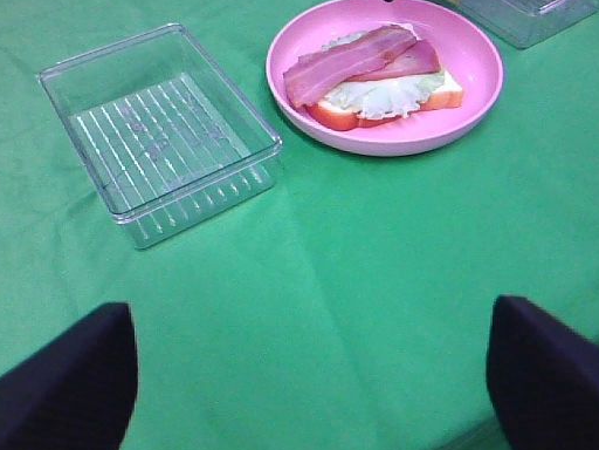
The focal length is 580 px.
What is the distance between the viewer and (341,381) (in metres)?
0.370

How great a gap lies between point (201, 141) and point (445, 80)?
0.221 meters

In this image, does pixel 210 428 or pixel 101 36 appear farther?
pixel 101 36

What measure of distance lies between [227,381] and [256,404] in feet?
0.079

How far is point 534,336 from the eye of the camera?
0.100 meters

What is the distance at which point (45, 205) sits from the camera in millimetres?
461

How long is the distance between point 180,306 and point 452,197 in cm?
22.3

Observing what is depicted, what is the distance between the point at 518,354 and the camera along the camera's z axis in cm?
10.7

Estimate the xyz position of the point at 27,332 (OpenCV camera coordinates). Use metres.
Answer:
(-0.181, 0.071, 0.396)

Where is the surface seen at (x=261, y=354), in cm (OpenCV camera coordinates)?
(-2.5, 8.3, 38.1)

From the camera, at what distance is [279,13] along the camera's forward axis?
0.614 m

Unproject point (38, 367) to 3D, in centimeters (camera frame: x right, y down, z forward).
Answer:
(-4.0, 2.2, 9.2)

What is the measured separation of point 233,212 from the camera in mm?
452

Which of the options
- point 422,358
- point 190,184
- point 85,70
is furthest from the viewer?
point 85,70

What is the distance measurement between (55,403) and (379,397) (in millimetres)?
299

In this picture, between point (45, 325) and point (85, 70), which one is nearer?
point (45, 325)

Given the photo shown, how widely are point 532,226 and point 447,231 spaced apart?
0.065 m

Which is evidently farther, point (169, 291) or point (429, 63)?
point (429, 63)

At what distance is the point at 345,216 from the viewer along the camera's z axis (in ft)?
1.465

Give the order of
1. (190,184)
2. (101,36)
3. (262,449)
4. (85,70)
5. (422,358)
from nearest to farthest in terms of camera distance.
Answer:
1. (262,449)
2. (422,358)
3. (190,184)
4. (85,70)
5. (101,36)

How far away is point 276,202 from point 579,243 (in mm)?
229

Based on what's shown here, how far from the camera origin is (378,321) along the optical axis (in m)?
0.393

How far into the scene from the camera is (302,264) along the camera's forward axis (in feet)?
1.383
